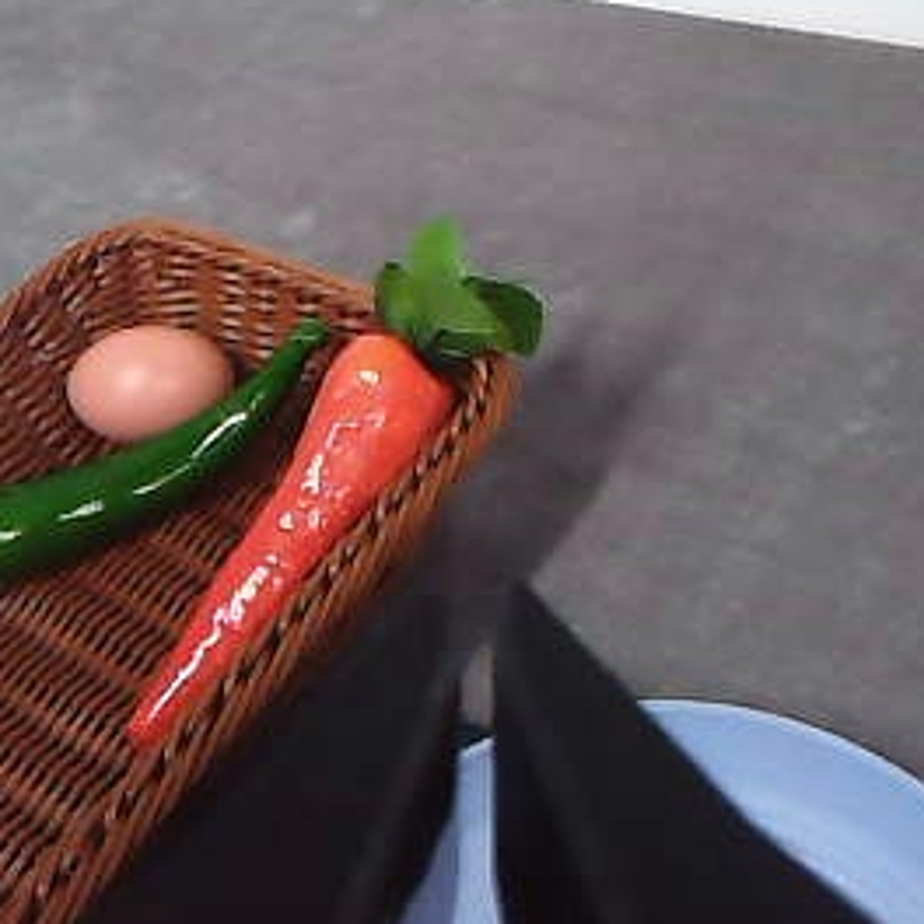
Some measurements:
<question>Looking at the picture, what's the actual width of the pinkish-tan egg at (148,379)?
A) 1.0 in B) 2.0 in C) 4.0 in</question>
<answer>B</answer>
